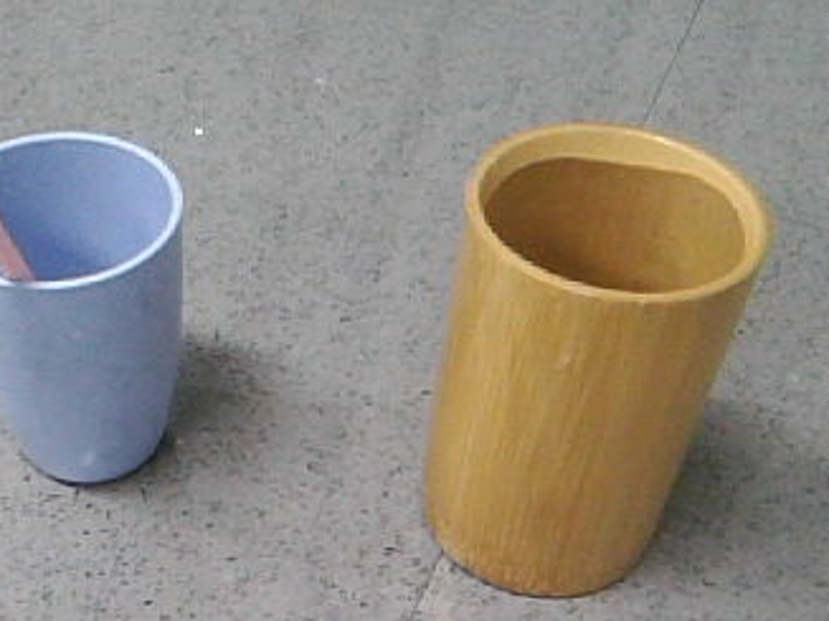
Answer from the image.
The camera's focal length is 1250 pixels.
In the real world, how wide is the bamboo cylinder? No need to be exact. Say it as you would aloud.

Eight centimetres

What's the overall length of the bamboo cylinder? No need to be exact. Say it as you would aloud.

Fifteen centimetres

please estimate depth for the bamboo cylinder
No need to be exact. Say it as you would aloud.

Thirty-nine centimetres

